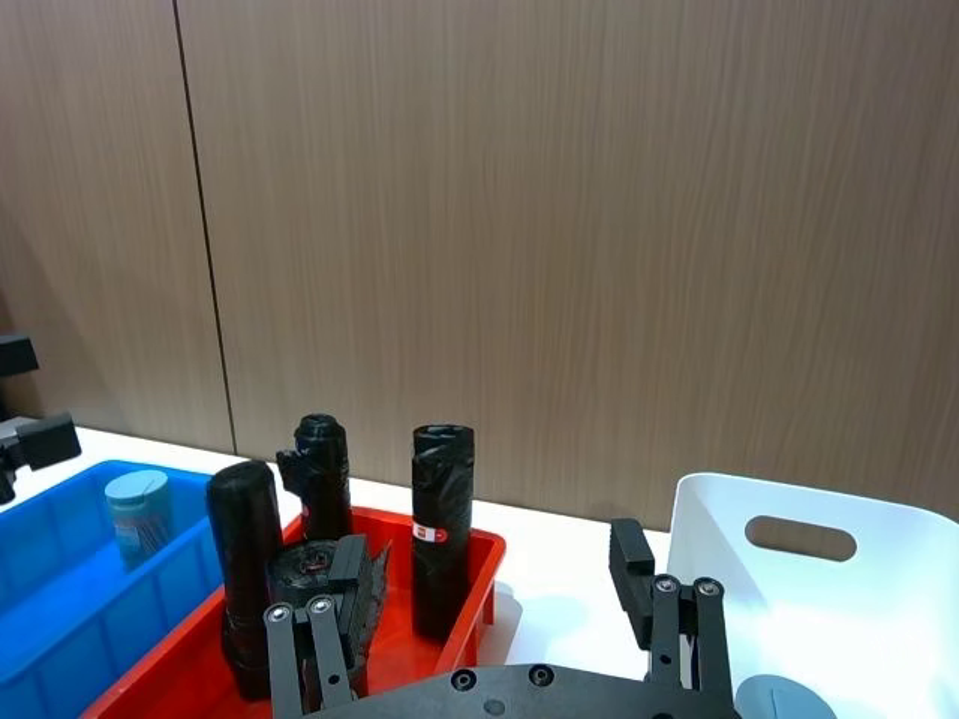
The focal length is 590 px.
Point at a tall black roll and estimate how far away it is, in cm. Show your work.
Pixel: (441, 445)
Endpoints: (443, 426), (443, 638)
Apparent span = 638 - 426 = 212 px
Physical span ≈ 16.3 cm
Depth = focal length · physical span / apparent span = 590 · 16.3 / 212 = 45.4 cm
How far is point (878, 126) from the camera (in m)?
0.440
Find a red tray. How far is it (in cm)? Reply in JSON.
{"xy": [182, 680], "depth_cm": 36.4}
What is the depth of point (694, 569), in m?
0.488
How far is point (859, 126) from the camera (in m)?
0.444
